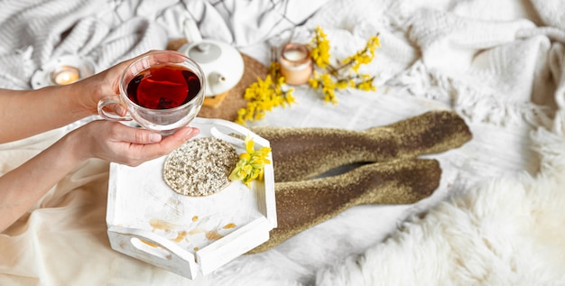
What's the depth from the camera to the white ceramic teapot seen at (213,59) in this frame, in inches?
59.7 inches
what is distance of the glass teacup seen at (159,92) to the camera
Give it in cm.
103.8 centimetres
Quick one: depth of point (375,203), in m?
1.460 metres
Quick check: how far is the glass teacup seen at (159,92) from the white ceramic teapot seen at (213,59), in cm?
48.8 centimetres
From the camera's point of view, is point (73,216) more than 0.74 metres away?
yes
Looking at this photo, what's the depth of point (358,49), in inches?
65.2 inches
